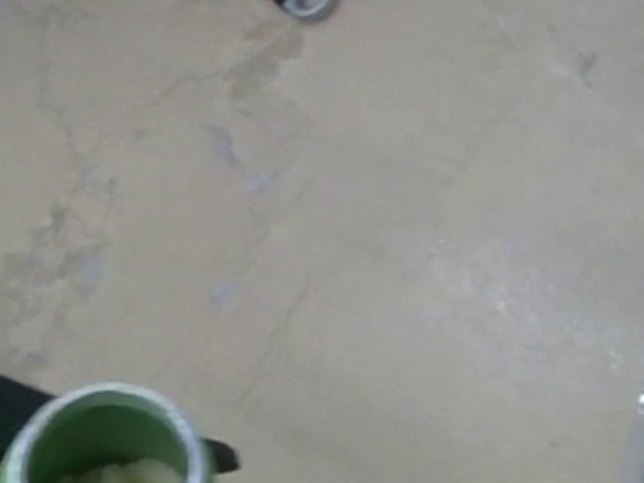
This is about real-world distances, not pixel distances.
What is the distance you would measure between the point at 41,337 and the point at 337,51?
0.881 feet

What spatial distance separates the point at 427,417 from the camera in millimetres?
419

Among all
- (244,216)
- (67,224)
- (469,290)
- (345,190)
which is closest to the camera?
(469,290)

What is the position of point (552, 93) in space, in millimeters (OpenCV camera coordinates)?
(111, -71, 428)

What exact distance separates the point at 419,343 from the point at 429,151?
100 mm

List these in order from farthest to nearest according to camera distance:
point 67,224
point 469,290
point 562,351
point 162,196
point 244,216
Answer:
point 67,224, point 162,196, point 244,216, point 469,290, point 562,351

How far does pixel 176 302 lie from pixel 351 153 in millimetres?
139

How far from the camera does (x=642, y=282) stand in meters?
0.38

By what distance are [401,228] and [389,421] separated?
99 mm

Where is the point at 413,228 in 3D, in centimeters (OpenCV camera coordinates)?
(4.6, -0.6, 44.8)

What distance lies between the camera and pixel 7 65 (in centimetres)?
66.5

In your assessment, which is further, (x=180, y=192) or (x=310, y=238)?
(x=180, y=192)

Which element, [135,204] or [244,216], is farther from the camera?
[135,204]

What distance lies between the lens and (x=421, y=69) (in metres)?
0.47

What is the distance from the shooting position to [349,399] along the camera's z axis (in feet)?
1.45

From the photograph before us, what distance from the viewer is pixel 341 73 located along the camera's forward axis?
1.632ft

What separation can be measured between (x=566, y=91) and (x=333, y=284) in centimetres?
15.2

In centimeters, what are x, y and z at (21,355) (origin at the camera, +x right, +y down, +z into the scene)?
(-20.2, 7.6, 57.9)

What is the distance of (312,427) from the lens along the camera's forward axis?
0.45 m

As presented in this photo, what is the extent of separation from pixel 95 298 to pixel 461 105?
262 millimetres

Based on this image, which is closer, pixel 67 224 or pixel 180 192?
pixel 180 192

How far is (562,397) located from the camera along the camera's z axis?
38.8 centimetres

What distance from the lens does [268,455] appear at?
1.506 feet
